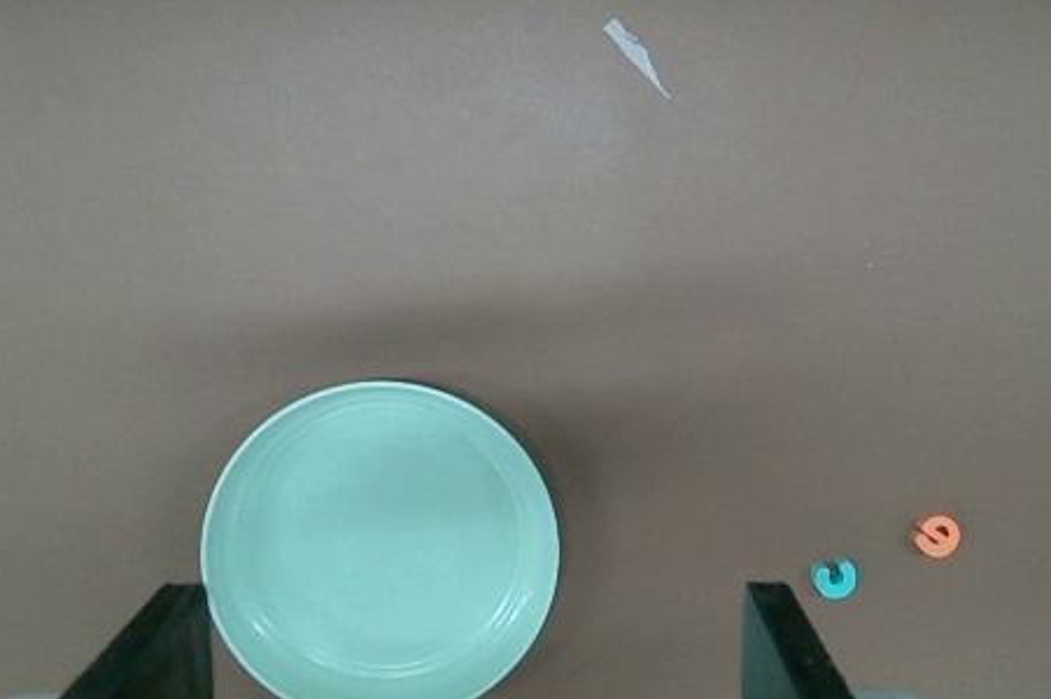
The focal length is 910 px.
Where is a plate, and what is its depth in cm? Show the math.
Pixel: (381, 541)
Edge pixels: (201, 553), (558, 553)
Apparent span = 558 − 201 = 357 px
Real span ≈ 19.9 cm
Distance = focal length × real span / apparent span = 910 × 19.9 / 357 = 50.7 cm
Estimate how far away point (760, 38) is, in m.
0.515
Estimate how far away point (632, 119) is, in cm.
51.5
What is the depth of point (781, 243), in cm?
52.4
